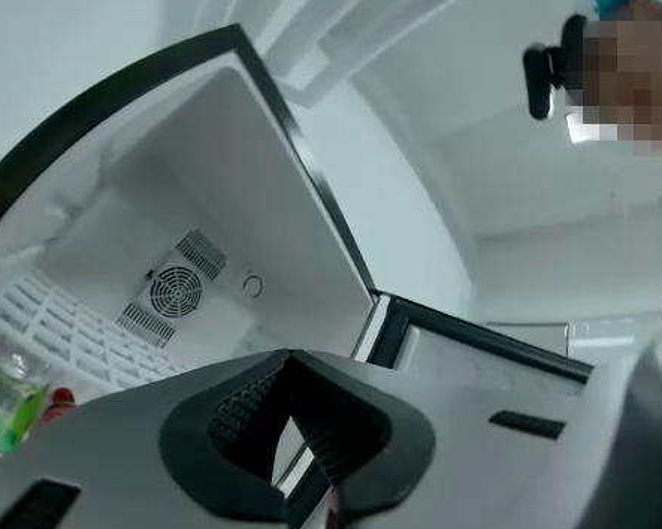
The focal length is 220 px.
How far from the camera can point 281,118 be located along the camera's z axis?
16.1cm

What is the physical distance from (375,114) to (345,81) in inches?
11.01

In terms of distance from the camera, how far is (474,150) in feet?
4.98

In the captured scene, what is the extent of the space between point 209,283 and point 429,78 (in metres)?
1.80

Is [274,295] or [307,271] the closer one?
[307,271]

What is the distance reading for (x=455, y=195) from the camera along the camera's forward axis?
1.93m

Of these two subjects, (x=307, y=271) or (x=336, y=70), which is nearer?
(x=307, y=271)

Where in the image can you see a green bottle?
(5, 393)

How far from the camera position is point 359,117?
1095 mm

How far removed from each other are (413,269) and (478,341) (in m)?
1.09

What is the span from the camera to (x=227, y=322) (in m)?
0.38

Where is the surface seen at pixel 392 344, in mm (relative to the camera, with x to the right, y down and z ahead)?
(89, 114, 320)

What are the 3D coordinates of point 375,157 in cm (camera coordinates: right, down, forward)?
(26.1, -57.9, 116.1)

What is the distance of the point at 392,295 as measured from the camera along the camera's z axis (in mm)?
363

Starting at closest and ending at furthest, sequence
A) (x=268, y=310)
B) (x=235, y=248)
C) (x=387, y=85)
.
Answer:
(x=235, y=248) → (x=268, y=310) → (x=387, y=85)

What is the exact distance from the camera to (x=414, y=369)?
0.31m

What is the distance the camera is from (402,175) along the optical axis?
4.501ft

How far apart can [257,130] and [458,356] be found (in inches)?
14.89
